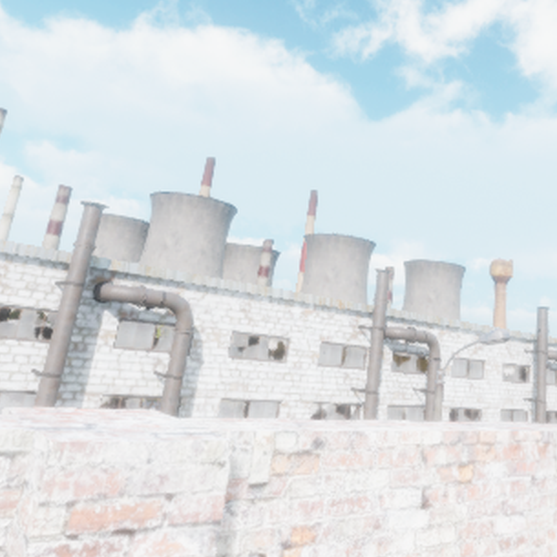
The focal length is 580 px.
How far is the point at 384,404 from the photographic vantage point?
29.1 meters

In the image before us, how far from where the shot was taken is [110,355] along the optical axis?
72.6 ft

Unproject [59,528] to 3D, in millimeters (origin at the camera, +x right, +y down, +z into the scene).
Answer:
(-602, 688, 1947)

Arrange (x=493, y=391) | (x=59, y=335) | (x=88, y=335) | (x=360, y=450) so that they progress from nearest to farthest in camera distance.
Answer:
(x=360, y=450) < (x=59, y=335) < (x=88, y=335) < (x=493, y=391)

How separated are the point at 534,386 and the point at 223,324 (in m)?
21.8

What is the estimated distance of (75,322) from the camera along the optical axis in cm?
2150

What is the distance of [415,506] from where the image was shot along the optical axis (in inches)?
118

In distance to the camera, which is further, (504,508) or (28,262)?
(28,262)

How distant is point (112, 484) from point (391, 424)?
1584 millimetres

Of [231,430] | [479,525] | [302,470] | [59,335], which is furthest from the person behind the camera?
[59,335]

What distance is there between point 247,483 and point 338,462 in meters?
0.46

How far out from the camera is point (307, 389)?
2668 cm

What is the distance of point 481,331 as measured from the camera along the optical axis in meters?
32.9

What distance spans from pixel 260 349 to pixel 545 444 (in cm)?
4229

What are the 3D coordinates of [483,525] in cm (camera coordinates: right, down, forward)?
(111, 128, 328)

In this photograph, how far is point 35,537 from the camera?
6.28 feet

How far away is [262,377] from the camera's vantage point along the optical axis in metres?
25.4

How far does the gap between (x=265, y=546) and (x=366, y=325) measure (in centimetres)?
2637

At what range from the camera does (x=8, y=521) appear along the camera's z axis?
207cm

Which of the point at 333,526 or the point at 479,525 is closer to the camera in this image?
the point at 333,526

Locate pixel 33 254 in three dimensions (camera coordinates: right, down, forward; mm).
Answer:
(-7742, -962, 20446)

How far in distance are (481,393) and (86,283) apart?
22155mm

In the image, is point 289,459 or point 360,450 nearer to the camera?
point 289,459
